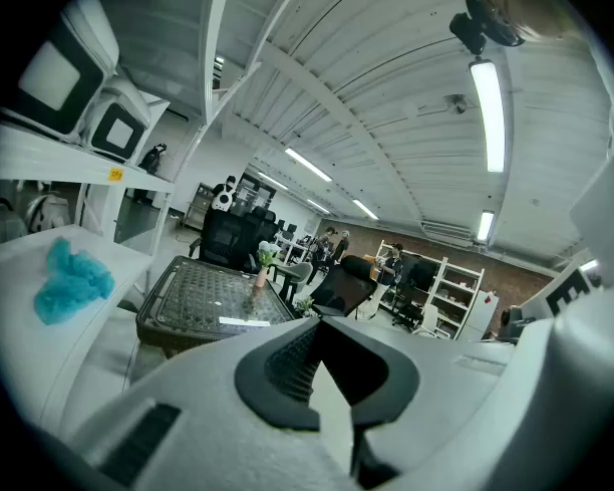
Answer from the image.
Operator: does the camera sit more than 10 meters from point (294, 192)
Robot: Nope
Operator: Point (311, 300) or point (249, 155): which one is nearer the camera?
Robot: point (311, 300)
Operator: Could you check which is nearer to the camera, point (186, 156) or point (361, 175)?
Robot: point (186, 156)
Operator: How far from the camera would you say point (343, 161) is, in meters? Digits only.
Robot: 2.97
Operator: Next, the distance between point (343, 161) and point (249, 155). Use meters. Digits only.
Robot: 2.96
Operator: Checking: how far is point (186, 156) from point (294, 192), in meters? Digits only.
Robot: 4.86
